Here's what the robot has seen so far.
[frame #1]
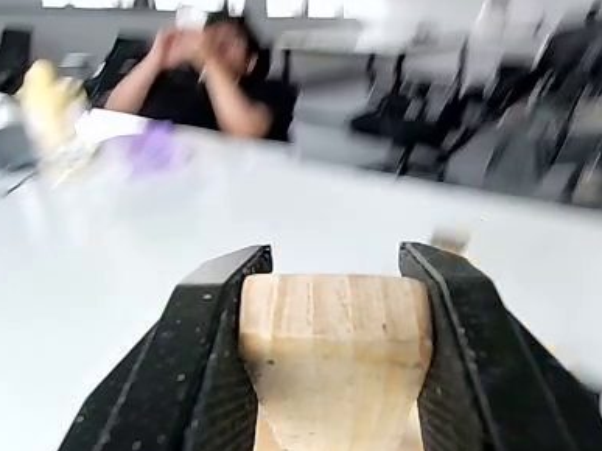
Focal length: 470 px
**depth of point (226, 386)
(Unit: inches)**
2.6

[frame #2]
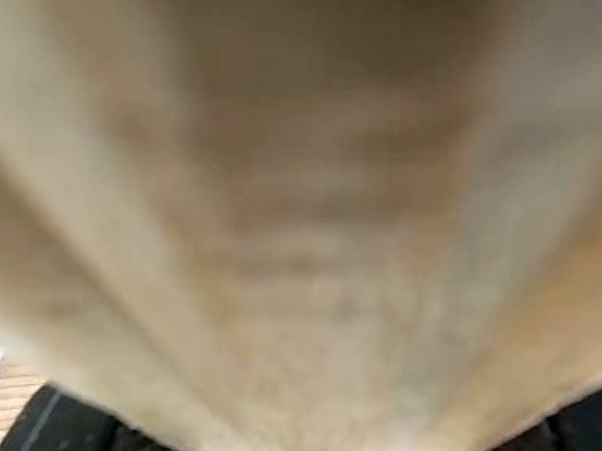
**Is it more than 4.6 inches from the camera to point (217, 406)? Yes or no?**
No.

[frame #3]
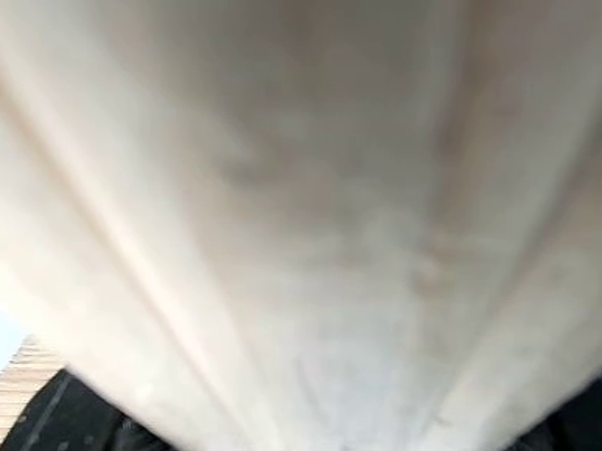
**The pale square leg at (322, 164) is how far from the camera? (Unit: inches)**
1.5

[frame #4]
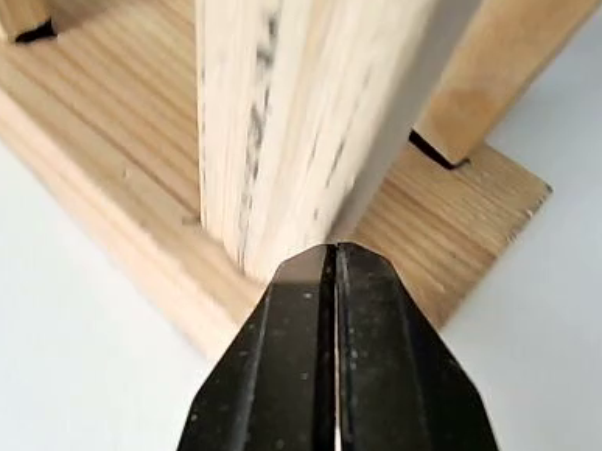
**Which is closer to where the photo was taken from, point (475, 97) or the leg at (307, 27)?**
leg at (307, 27)

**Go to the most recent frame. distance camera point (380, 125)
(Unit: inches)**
3.2

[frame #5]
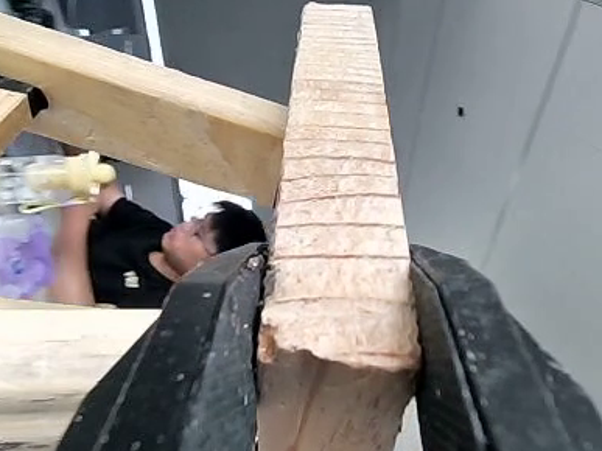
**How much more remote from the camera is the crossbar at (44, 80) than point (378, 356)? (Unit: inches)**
3.1

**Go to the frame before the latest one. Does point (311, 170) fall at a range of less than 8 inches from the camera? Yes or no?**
Yes.

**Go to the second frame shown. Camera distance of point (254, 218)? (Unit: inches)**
1.9

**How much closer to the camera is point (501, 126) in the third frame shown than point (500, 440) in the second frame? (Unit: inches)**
1.0

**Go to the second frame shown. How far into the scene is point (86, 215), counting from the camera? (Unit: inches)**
1.9

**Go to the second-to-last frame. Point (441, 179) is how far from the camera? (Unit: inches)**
6.9

